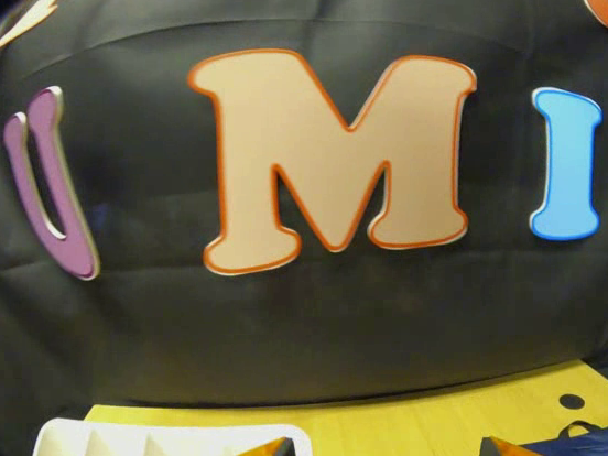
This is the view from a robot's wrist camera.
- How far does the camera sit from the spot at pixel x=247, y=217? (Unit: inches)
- Roughly 15.8 inches.
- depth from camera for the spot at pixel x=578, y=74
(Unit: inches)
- Its depth is about 14.5 inches.
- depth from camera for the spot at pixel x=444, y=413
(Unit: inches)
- Its depth is about 19.3 inches.
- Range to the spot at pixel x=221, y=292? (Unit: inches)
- Looks like 16.8 inches.
